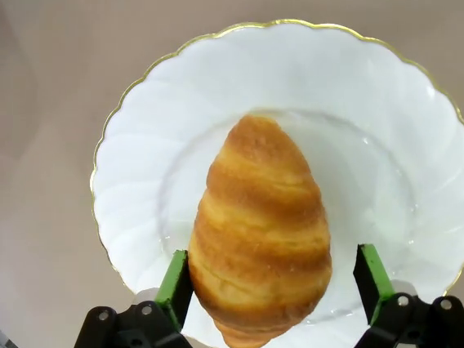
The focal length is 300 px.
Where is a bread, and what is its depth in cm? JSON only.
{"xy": [262, 217], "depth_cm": 11.4}
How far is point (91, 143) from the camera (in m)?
0.15
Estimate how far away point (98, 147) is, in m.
0.15
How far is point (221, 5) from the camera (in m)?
0.12
